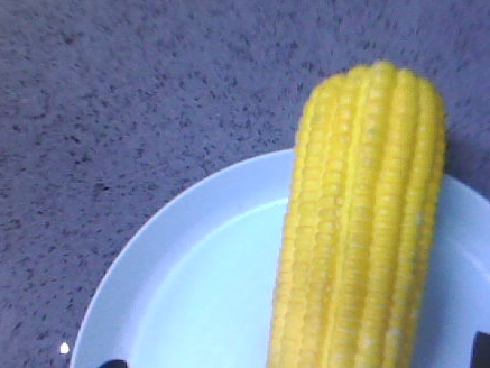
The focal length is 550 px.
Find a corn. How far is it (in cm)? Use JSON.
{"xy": [371, 129], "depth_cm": 16.7}
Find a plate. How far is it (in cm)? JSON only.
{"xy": [179, 309], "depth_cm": 23.0}
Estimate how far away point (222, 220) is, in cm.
23.4
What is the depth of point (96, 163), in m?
0.268
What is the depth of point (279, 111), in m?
0.258
